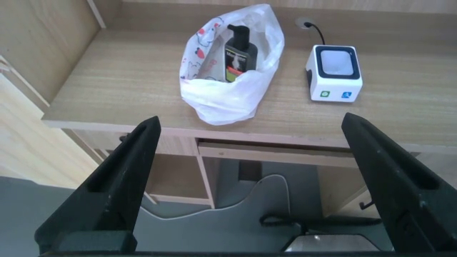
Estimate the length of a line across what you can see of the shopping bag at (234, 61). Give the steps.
Physical size: about 20.9 cm
Edges: (189, 39), (271, 80)
Apparent size = sqrt((271 - 189)^2 + (80 - 39)^2) = 92 px
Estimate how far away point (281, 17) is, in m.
0.70
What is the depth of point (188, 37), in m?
0.64
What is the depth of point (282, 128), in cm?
47.8
